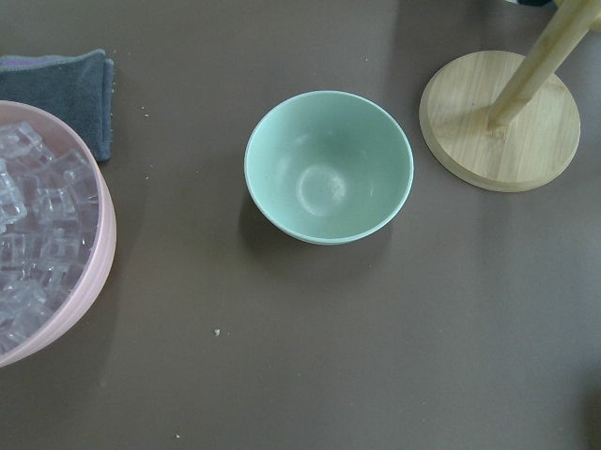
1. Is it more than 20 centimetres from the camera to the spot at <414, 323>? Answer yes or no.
yes
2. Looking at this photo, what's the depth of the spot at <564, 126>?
around 40.6 centimetres
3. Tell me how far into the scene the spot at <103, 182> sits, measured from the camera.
around 30.9 centimetres
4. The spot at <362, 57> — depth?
around 44.6 centimetres
